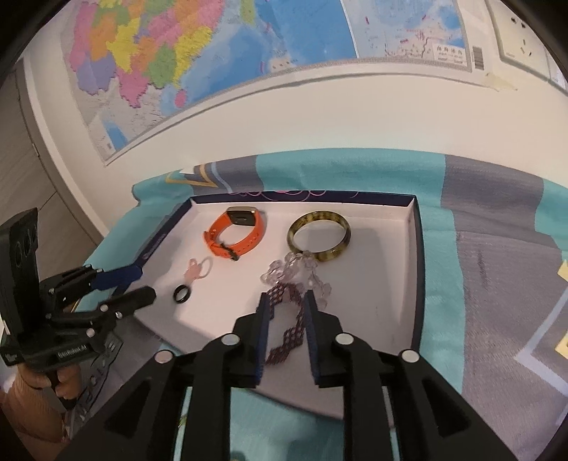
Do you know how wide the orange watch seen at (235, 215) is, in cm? Roughly 6.6 centimeters.
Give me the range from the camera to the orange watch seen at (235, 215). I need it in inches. Its depth is about 9.7 inches.
